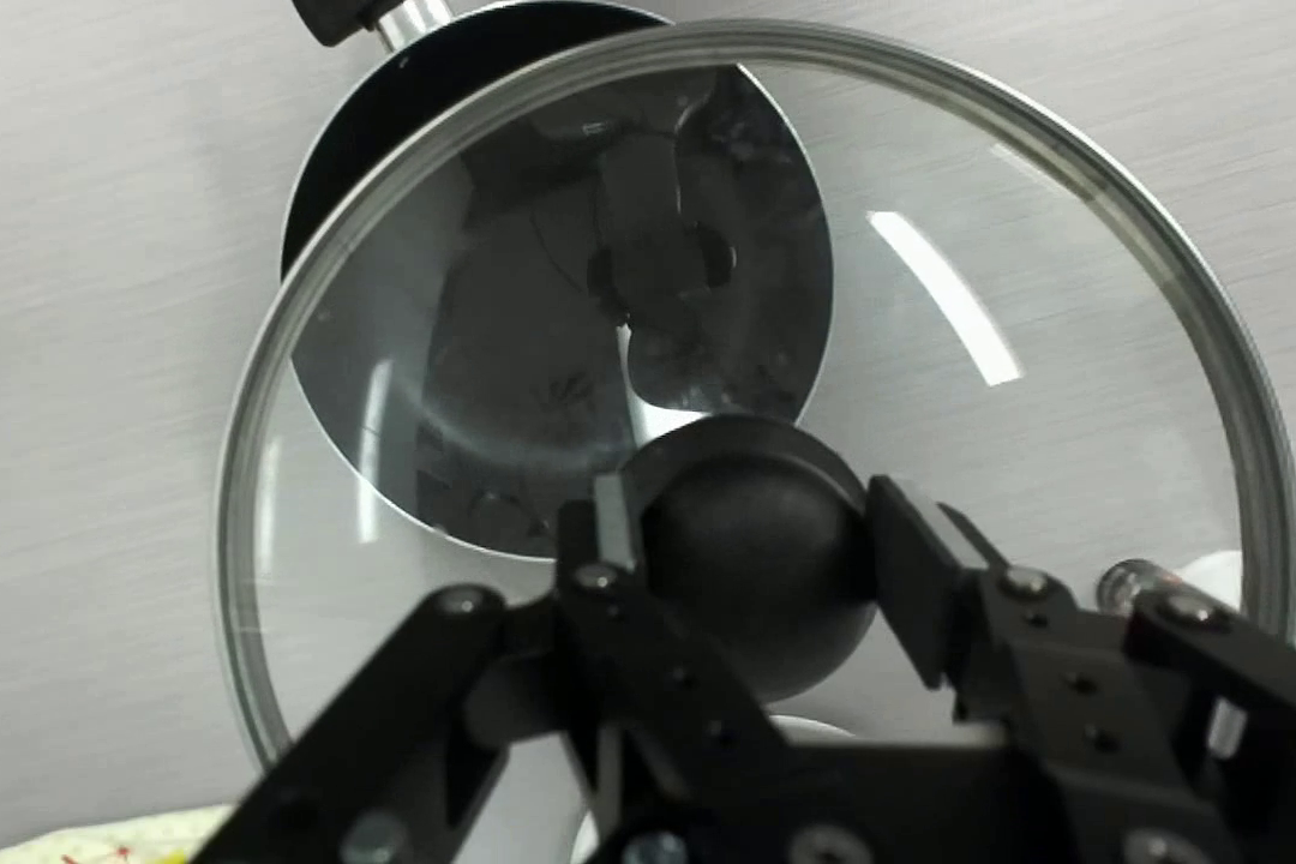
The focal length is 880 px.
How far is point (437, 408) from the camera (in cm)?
22.3
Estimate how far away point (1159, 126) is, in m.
0.464
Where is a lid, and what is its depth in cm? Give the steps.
Position in the image: (749, 217)
Edges: (232, 423), (1225, 299)
Size in the image = √((1225 - 232)² + (423 - 299)²) = 1001 px
Real size ≈ 22.8 cm
Distance from the camera = focal length × real size / size in the image = 880 × 22.8 / 1001 = 20.0 cm
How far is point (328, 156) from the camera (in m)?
0.368
